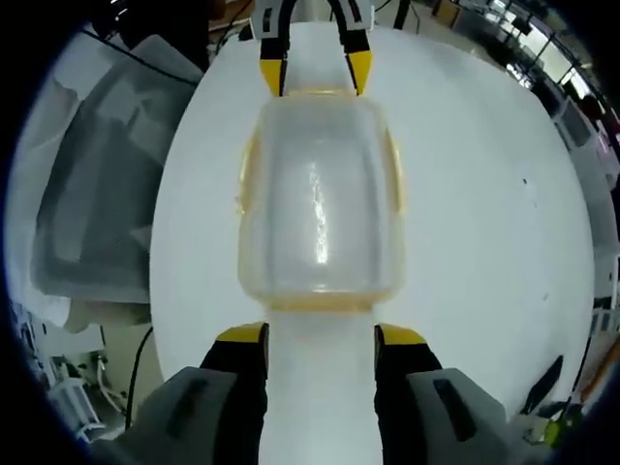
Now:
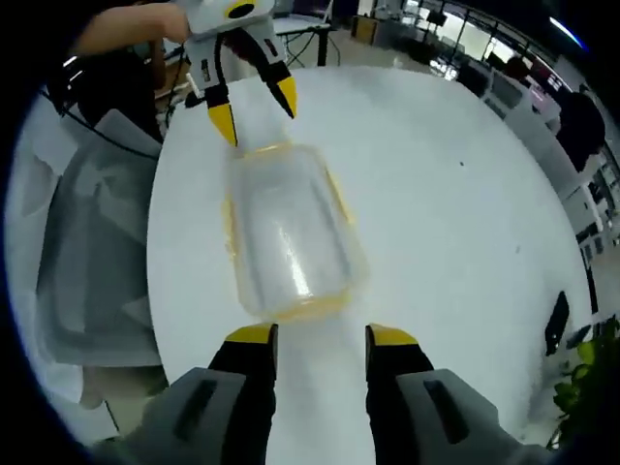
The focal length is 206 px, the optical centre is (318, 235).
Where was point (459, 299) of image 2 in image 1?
[479, 337]
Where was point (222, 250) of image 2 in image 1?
[235, 200]
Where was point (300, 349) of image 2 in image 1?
[294, 342]
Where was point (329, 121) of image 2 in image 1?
[400, 85]
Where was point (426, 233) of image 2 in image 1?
[475, 251]
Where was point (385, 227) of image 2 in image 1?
[435, 227]
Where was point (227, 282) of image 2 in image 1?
[231, 240]
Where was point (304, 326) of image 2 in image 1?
[306, 319]
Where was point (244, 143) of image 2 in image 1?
[294, 82]
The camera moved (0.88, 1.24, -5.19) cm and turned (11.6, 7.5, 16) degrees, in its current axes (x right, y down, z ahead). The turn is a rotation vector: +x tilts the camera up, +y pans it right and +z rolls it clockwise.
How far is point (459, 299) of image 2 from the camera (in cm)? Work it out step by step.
Match in image 1: (479, 337)
Lens distortion: too large to triangulate
Depth: about 21.7 cm
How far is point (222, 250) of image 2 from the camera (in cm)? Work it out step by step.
Match in image 1: (235, 200)
Lens distortion: too large to triangulate
Depth: about 23.7 cm
